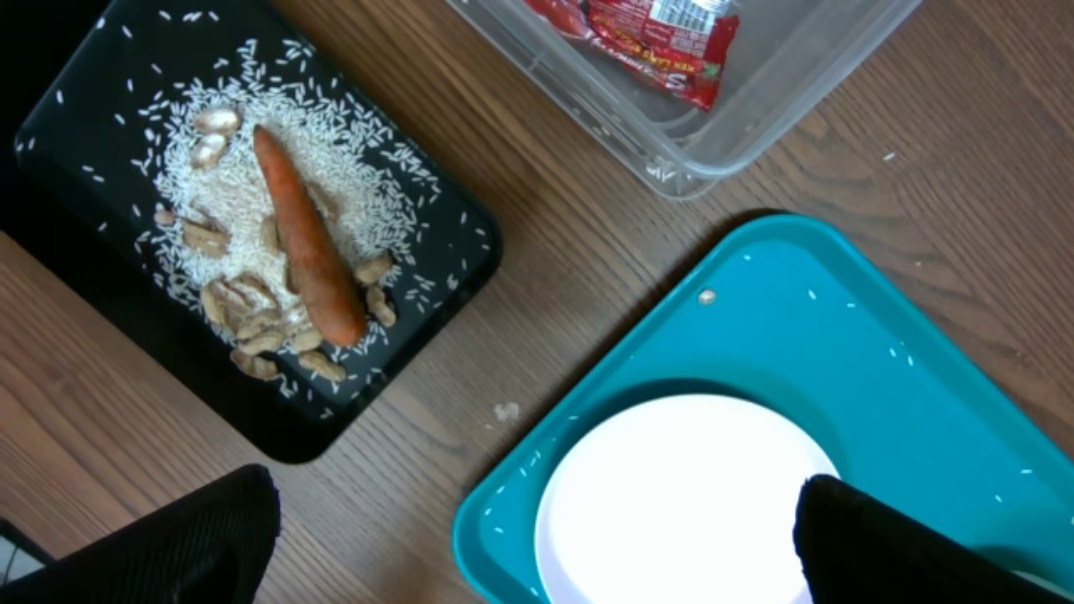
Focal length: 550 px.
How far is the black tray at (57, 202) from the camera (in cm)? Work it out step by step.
Actual size ~ 18.7 cm
Opposite edges: (91, 303), (323, 57)
Apparent size = sqrt((323 - 91)**2 + (303 - 57)**2) = 338 px
Depth = focal length * actual size / apparent size = 550 * 18.7 / 338 = 30.4 cm
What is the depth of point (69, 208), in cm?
31.9
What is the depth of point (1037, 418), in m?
0.32
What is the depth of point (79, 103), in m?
0.31
